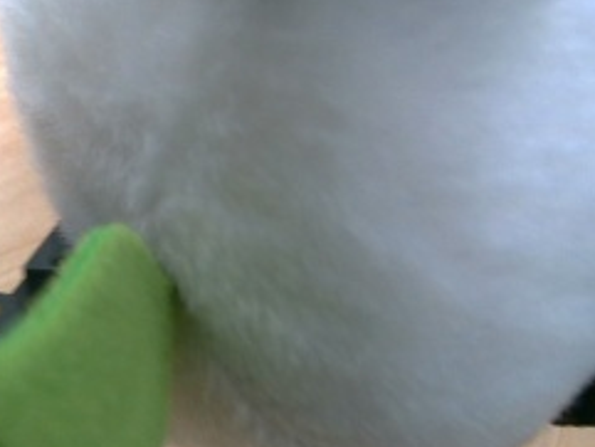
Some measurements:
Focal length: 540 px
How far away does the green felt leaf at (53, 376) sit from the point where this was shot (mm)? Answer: 48 mm
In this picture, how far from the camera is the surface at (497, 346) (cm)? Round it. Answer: 6 cm
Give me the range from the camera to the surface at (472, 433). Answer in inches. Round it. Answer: 3 in
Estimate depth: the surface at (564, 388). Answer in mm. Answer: 71 mm
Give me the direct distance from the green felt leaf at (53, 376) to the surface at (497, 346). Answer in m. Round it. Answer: 0.05 m
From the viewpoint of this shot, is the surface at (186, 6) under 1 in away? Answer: no
